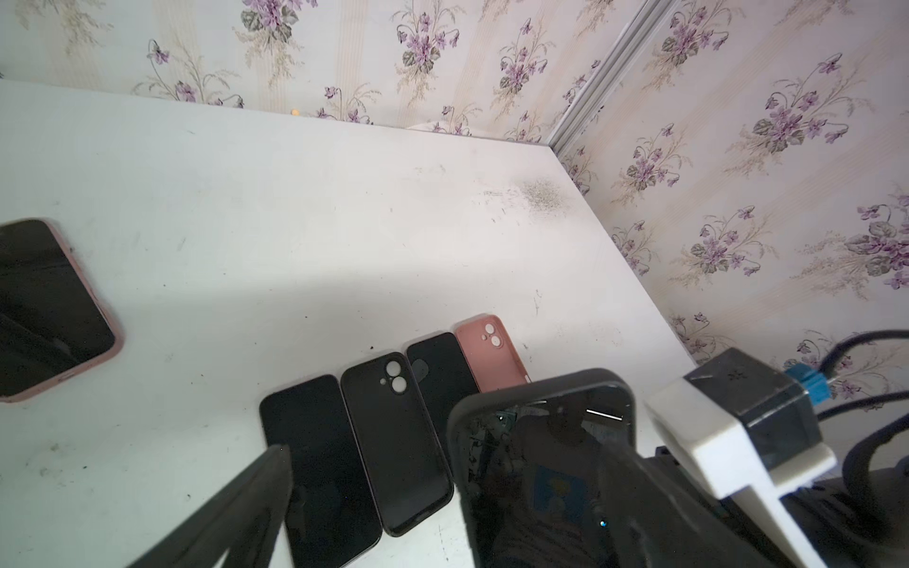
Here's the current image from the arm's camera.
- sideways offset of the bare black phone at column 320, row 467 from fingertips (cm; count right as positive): -11.6
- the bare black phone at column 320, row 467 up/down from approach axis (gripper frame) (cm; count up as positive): -18.3
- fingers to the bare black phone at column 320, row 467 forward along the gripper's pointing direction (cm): 12.3
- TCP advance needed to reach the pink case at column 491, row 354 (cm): 27.5
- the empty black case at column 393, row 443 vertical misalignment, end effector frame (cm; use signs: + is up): -19.5
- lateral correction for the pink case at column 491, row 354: right
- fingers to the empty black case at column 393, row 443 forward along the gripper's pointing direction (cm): 15.6
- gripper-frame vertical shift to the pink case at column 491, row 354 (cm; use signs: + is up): -18.6
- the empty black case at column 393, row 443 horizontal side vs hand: left
